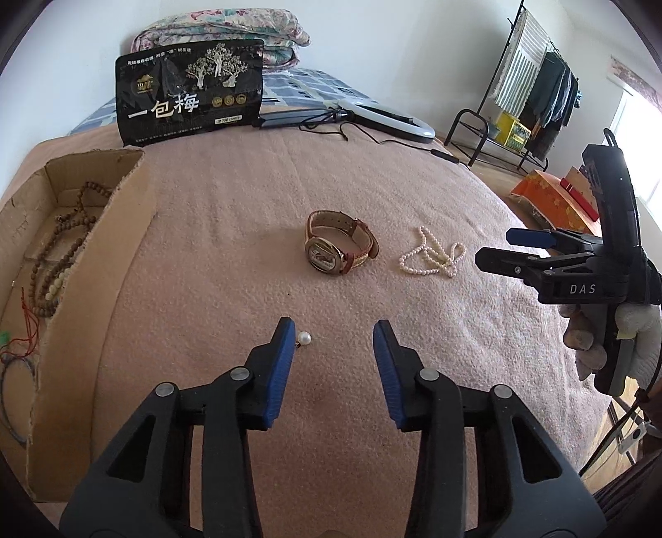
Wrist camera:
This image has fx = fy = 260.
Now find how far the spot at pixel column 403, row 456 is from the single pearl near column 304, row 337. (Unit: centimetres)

9.8 centimeters.

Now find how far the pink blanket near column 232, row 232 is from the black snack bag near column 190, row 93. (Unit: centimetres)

26.5 centimeters.

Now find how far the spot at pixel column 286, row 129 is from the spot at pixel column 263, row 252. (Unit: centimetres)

28.0 centimeters.

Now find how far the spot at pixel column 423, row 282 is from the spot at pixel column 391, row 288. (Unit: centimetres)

3.5 centimeters.

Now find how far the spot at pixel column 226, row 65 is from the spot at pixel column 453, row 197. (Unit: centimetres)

40.3 centimeters.

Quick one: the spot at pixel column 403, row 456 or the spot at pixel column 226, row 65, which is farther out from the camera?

The spot at pixel column 226, row 65.

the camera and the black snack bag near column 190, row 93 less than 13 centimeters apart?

No.

